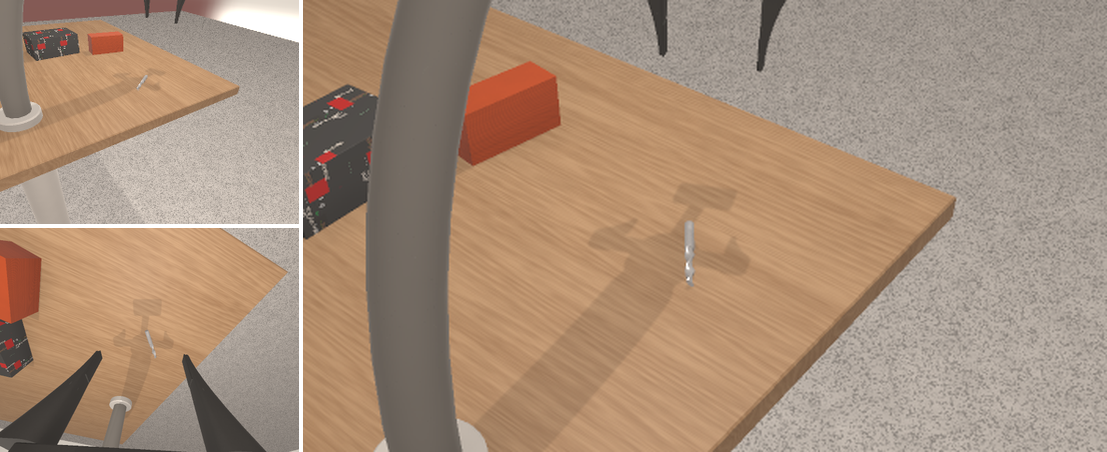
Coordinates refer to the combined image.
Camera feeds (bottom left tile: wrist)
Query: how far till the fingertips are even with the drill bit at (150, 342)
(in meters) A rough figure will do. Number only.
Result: 0.15
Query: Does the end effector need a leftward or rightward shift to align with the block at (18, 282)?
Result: left
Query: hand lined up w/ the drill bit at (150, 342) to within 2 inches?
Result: no
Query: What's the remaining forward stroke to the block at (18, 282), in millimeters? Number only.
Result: 117
